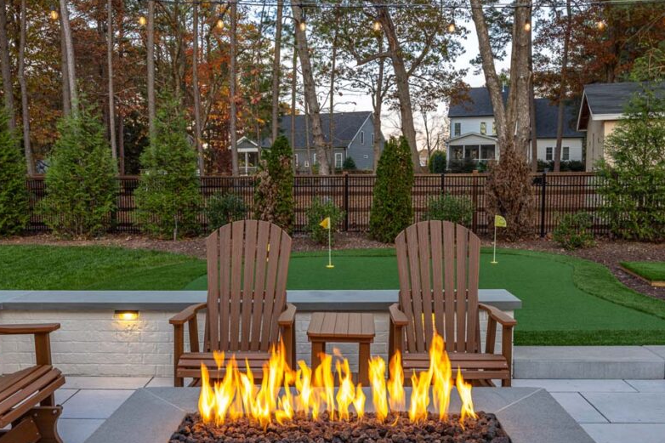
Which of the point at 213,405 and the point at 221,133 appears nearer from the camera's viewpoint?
the point at 213,405

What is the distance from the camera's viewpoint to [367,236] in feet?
35.1

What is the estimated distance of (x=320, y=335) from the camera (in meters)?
3.14

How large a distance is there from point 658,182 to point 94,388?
29.9 ft

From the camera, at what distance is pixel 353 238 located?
35.1 ft

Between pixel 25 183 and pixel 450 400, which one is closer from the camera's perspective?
pixel 450 400

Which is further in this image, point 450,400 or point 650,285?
point 650,285

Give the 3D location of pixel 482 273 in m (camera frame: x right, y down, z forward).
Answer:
(1.76, 0.61, 7.43)

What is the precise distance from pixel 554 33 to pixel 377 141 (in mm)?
8198

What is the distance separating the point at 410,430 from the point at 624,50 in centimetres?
2344

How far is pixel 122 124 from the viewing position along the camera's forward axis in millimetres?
21928

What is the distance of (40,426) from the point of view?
9.86 ft

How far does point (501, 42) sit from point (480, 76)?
2989 millimetres

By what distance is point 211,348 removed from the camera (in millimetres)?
3650

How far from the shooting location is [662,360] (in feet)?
13.2

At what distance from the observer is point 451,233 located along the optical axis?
397 cm

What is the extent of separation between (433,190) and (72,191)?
20.6ft

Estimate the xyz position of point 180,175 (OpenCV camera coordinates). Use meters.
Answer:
(-2.60, -0.78, 10.99)

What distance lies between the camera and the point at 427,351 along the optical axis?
3.62 metres

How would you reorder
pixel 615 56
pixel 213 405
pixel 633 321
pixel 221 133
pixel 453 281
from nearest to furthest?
pixel 213 405 → pixel 453 281 → pixel 633 321 → pixel 615 56 → pixel 221 133

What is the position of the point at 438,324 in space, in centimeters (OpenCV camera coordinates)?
(61, 59, 367)

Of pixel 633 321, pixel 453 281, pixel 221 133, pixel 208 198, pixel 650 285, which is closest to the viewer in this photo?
pixel 453 281

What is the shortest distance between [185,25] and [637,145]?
16.8 metres
